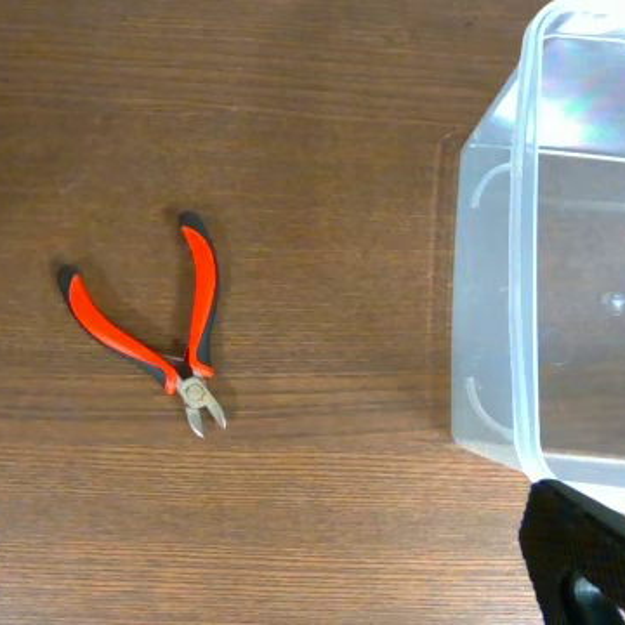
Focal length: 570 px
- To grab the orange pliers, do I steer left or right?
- Left, as far as I can tell.
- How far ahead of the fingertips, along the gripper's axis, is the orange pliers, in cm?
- I'd say 16.4 cm.
